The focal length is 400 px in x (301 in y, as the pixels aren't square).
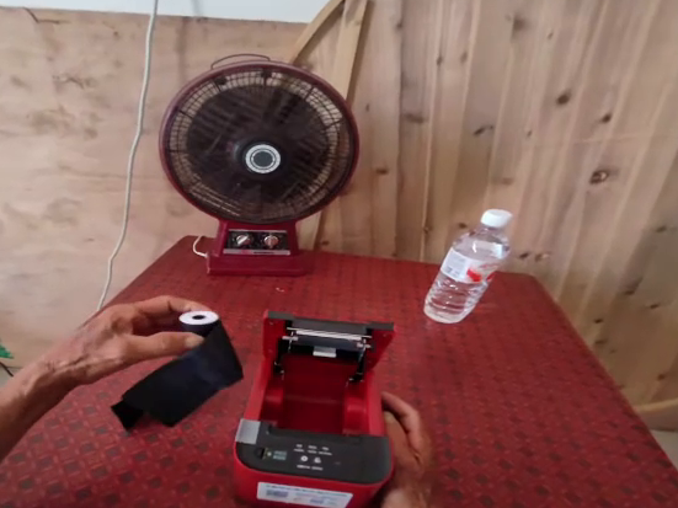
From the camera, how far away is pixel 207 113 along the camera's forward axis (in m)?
0.568

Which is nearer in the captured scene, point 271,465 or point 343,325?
point 271,465

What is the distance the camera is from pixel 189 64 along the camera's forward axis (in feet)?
2.577

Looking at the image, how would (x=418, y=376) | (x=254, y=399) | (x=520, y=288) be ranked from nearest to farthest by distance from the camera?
(x=254, y=399)
(x=418, y=376)
(x=520, y=288)

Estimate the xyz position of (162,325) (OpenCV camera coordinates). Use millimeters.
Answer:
(-148, 78, 304)

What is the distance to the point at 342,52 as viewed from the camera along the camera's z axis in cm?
77.4

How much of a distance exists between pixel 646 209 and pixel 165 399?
42.59 inches

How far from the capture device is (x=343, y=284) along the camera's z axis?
700 millimetres

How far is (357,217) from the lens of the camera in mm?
924

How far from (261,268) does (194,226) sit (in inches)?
12.88

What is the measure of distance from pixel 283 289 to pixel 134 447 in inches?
14.98

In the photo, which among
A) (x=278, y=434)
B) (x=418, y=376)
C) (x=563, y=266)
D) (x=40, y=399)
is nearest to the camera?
(x=40, y=399)

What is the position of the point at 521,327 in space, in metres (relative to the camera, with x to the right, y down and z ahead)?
(0.277, 0.158, 0.651)

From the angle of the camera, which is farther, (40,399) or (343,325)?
(343,325)

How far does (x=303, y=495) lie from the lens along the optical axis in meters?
0.274

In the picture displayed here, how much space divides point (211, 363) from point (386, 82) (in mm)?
753

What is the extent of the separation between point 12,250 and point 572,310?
58.72 inches

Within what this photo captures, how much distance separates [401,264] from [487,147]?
1.136ft

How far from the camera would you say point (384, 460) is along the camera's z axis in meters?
0.280

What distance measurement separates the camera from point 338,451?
28.1 centimetres

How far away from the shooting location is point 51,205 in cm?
92.8

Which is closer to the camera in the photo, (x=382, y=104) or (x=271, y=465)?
(x=271, y=465)

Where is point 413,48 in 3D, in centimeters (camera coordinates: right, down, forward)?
(11.7, -46.1, 79.0)
